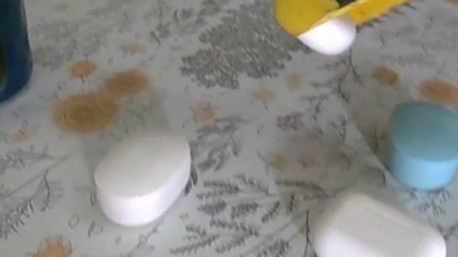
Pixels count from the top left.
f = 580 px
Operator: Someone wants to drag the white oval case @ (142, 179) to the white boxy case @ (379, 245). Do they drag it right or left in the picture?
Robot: right
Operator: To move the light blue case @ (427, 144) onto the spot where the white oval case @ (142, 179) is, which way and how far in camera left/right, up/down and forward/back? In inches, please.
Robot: left: 6.0, down: 0.6, back: 1.0
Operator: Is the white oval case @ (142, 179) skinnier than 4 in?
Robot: yes
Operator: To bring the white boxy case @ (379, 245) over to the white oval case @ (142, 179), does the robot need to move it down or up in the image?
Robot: up
